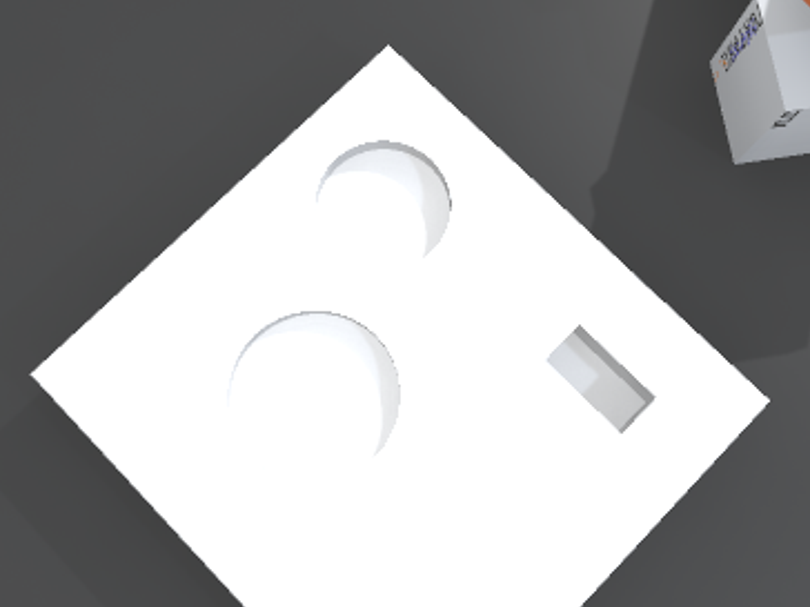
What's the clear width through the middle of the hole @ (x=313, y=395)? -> 4.4 cm
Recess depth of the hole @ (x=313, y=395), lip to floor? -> 0.5 cm
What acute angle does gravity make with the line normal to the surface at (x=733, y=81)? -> 90 deg
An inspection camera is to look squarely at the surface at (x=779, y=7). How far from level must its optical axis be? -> 90 deg
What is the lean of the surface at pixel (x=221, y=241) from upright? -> 90 deg
